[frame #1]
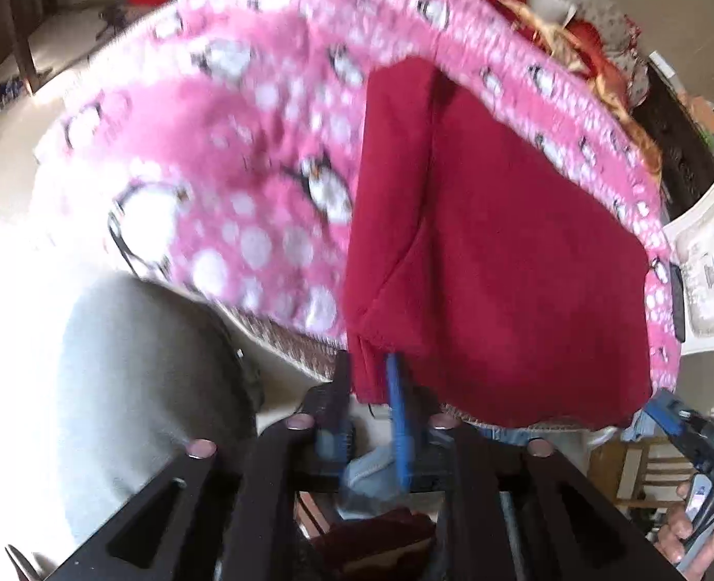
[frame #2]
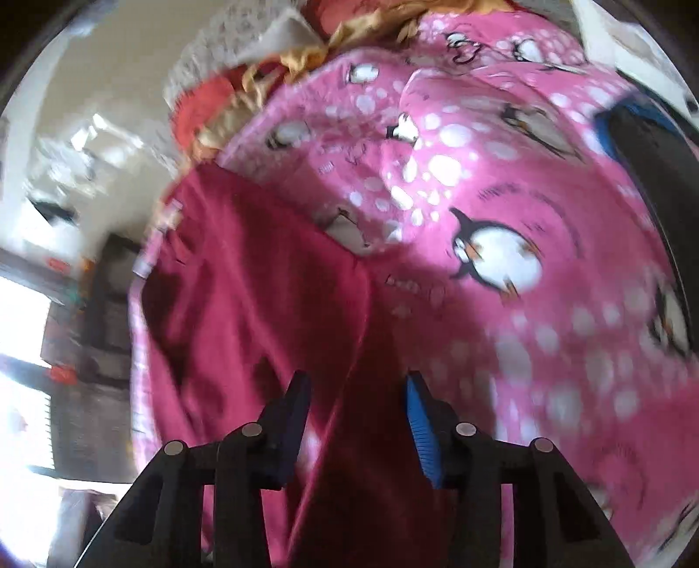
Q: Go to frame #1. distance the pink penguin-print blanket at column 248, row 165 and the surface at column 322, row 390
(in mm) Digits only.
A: 138
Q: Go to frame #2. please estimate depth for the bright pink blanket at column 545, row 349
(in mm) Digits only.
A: 88
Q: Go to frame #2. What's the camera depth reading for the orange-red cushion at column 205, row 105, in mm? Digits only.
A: 511
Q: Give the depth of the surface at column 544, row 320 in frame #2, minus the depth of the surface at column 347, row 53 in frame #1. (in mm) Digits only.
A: -147
